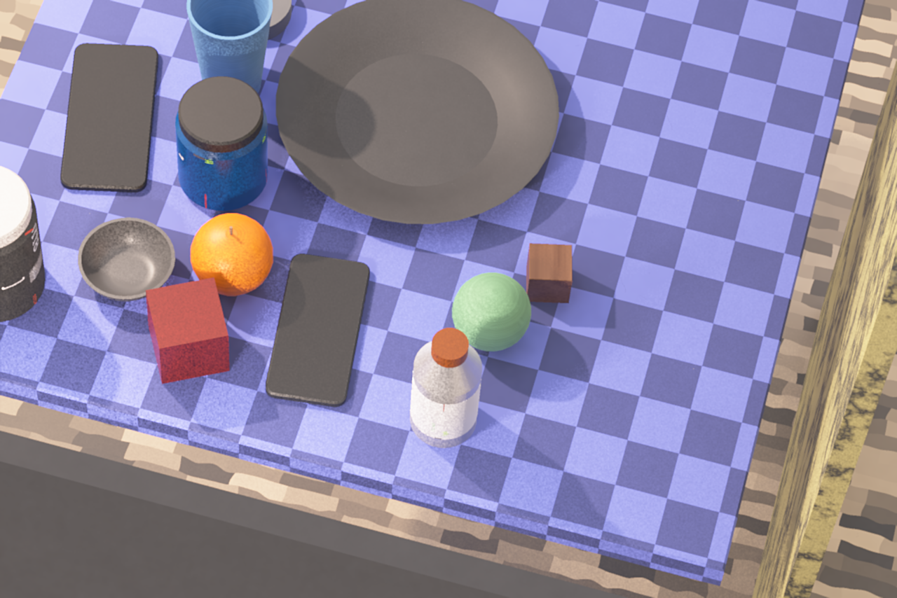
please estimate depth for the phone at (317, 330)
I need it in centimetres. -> The phone at (317, 330) sits about 242 cm away.
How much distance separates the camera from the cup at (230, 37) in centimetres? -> Roughly 245 cm.
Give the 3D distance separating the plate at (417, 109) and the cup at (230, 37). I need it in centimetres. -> The distance is about 20 cm.
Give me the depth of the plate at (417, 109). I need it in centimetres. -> Maybe 255 cm.
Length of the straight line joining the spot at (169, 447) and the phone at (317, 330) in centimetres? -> The distance is about 87 cm.
